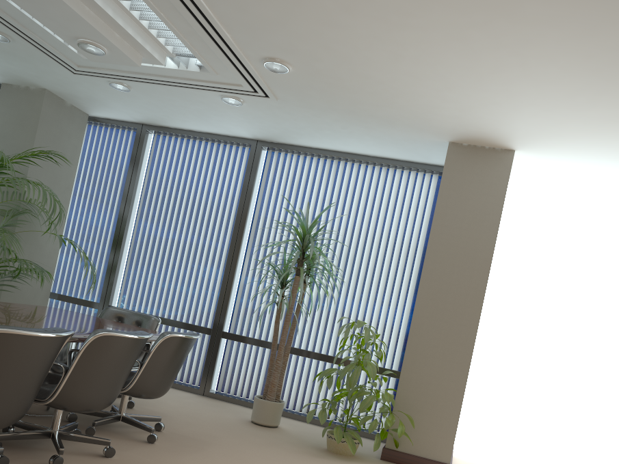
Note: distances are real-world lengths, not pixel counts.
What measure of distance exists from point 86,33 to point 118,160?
334 centimetres

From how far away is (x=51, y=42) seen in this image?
18.1ft

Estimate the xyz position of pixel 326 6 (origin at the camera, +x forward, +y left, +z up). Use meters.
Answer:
(3.84, -0.10, 1.35)

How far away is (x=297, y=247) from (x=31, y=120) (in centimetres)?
349

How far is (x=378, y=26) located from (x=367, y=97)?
121cm

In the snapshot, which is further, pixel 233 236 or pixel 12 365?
pixel 233 236

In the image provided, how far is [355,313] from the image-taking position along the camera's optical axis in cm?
665

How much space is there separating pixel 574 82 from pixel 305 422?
4.28m

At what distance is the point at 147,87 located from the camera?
6.16 metres

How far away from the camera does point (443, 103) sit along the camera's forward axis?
16.1ft

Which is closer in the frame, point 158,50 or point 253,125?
point 158,50

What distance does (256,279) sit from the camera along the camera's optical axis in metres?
7.01

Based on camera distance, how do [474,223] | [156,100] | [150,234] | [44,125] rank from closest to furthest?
[474,223]
[156,100]
[44,125]
[150,234]

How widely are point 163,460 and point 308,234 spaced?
270cm

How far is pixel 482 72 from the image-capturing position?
424cm

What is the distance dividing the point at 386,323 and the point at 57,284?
13.9 feet

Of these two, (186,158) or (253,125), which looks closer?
(253,125)

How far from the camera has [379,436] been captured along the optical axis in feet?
16.9

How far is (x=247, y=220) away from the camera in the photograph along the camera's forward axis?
7.12 m

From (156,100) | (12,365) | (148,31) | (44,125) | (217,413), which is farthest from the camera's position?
(44,125)

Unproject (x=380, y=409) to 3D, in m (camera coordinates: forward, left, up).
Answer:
(5.24, -0.64, -1.58)

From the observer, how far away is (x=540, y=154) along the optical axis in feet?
18.2

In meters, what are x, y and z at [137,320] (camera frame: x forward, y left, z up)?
(5.84, 1.68, -0.87)
